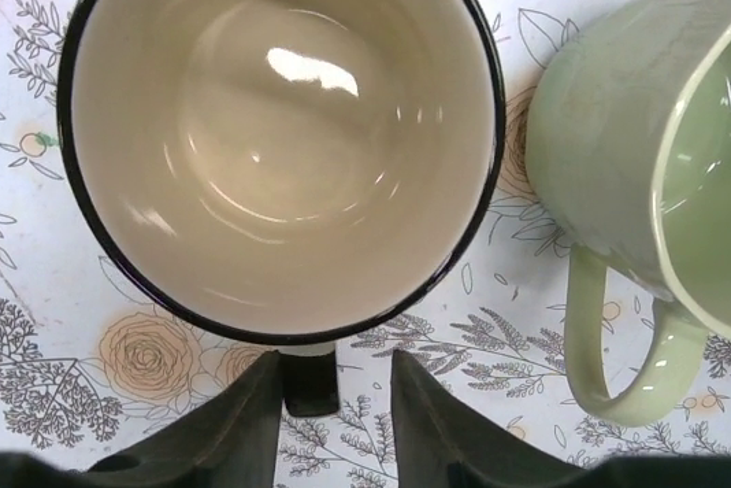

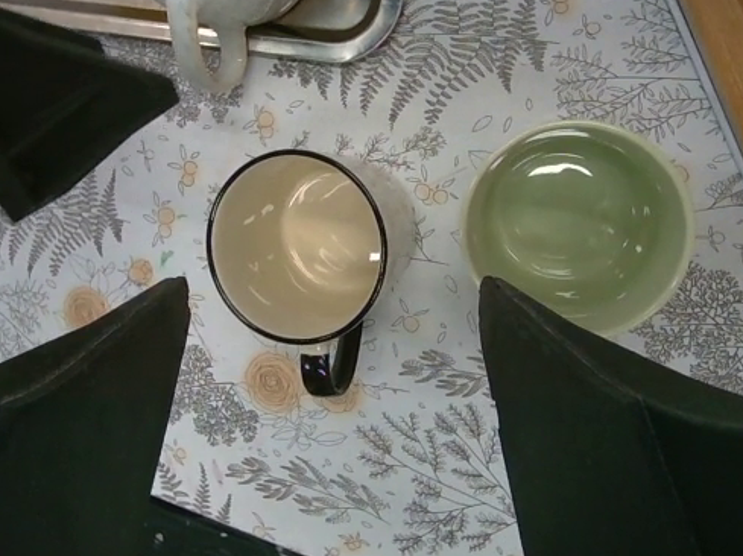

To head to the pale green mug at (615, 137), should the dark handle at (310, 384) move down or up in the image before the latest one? up
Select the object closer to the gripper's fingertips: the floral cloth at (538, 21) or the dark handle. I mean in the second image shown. the dark handle
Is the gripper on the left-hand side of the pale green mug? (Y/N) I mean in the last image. Y
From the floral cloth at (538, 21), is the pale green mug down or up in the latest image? down
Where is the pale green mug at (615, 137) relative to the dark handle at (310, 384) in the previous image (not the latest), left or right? right
